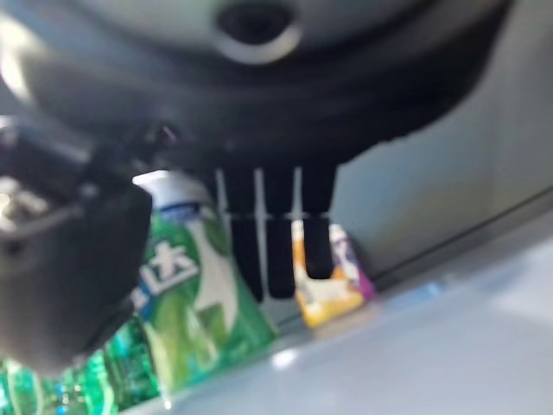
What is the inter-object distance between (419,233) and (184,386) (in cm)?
24.9

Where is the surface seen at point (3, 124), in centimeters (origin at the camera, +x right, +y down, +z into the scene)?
(-4.8, -1.6, 4.6)

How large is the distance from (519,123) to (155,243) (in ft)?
0.932

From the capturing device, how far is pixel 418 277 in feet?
0.801

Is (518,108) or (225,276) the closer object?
(225,276)

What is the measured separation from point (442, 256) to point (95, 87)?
276mm

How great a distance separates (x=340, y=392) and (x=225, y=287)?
0.168ft

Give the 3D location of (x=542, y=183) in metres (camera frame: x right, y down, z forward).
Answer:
(0.210, -0.026, 0.202)

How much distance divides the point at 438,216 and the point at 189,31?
26.6cm

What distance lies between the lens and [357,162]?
30.1 centimetres

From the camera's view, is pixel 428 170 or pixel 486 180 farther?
pixel 428 170

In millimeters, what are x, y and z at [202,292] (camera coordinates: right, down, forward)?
(-23, 24, 81)

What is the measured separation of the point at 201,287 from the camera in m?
0.081

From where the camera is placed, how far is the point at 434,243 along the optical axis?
24.7 cm

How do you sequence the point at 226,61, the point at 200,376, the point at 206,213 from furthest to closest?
the point at 206,213, the point at 200,376, the point at 226,61

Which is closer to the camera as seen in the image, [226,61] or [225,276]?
[226,61]

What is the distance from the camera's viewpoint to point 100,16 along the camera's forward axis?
40mm

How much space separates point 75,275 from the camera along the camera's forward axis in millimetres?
49

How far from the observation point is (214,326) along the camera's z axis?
3.08 inches

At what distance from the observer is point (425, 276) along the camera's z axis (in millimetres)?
239

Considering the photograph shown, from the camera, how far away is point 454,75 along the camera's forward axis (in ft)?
0.178

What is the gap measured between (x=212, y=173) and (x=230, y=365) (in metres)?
0.065

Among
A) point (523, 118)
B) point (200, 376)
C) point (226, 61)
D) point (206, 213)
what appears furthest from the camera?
point (523, 118)
